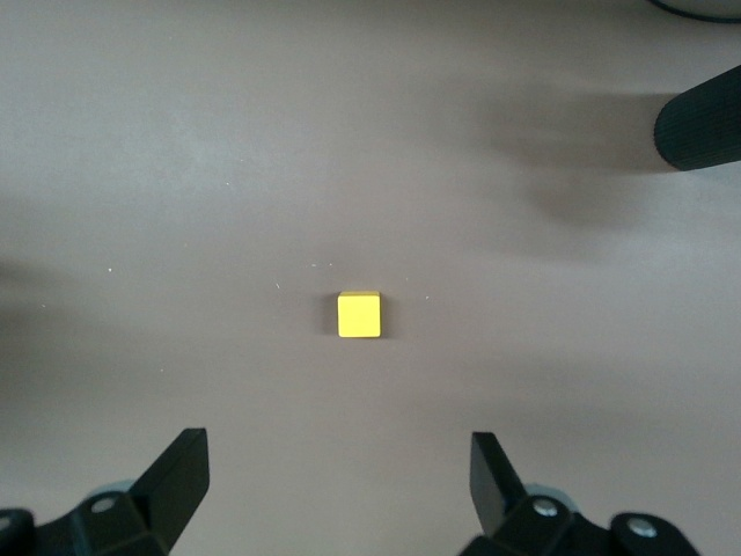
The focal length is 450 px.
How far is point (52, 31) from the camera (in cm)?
54.7
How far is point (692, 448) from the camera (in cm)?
59.8
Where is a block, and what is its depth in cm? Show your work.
Location: (360, 314)
Endpoints: (359, 292), (359, 337)
Size in pixels = 337 - 292 = 45 px
Real size ~ 5.4 cm
Distance from the camera = focal length * real size / size in pixels = 450 * 5.4 / 45 = 54.0 cm
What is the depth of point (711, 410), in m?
0.59
